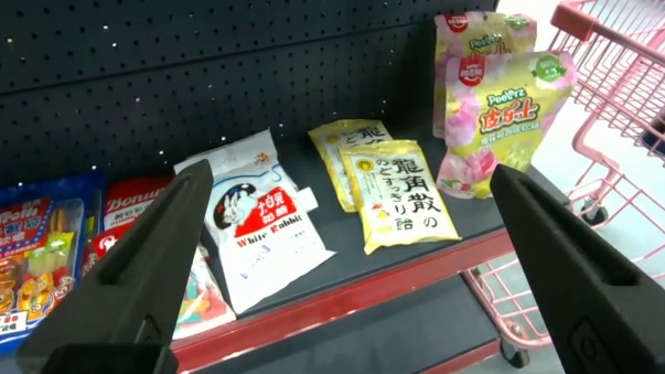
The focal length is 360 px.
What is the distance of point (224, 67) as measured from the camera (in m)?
0.498

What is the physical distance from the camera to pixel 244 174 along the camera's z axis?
0.493m

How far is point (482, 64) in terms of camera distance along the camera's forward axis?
17.86 inches

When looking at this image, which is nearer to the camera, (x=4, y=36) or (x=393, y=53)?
(x=4, y=36)

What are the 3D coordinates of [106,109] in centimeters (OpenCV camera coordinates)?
(-30.1, -10.3, 47.4)

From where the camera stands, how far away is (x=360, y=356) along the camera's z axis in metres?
0.764

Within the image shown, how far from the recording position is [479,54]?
1.851 feet

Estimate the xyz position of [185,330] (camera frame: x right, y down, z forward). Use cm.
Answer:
(-16.0, 15.7, 38.9)

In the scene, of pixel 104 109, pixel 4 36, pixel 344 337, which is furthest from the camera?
pixel 344 337

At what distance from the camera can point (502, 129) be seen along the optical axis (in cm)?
48.4

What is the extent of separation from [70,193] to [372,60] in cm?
48.5

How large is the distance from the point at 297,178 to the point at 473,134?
0.852 feet

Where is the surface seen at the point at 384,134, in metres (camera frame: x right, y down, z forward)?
(0.087, -0.088, 0.608)

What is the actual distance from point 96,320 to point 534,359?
43.01 inches

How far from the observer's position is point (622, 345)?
70 mm

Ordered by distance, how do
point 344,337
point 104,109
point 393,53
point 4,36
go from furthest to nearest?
point 344,337 → point 393,53 → point 104,109 → point 4,36

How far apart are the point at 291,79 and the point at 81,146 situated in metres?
0.311

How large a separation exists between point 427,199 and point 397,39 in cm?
25.7

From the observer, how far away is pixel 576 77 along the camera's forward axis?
0.464 meters

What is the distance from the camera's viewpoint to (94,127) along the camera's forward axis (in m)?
0.482

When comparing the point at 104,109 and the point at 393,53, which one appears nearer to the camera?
the point at 104,109

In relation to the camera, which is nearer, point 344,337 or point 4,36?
point 4,36

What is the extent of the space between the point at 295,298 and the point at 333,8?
389 mm
